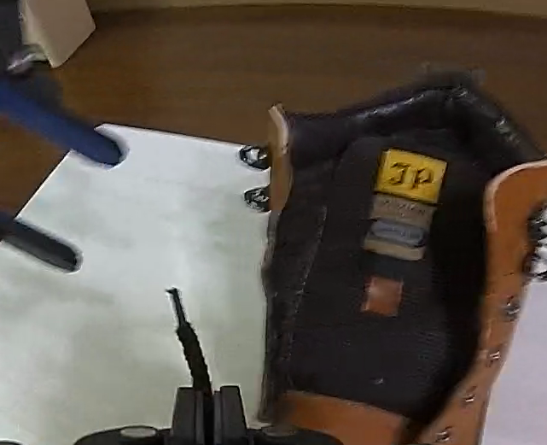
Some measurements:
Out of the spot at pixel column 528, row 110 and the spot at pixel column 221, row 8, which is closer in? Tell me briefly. the spot at pixel column 528, row 110
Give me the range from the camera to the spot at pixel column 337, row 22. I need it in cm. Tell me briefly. Depth: 170 cm.
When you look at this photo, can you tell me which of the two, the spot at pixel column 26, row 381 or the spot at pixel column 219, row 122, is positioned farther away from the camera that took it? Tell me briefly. The spot at pixel column 219, row 122, by depth.
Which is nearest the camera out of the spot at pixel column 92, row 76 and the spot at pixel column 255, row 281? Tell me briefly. It looks like the spot at pixel column 255, row 281 is nearer.
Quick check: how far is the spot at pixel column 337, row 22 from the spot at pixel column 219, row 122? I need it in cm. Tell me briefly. Approximately 47 cm.
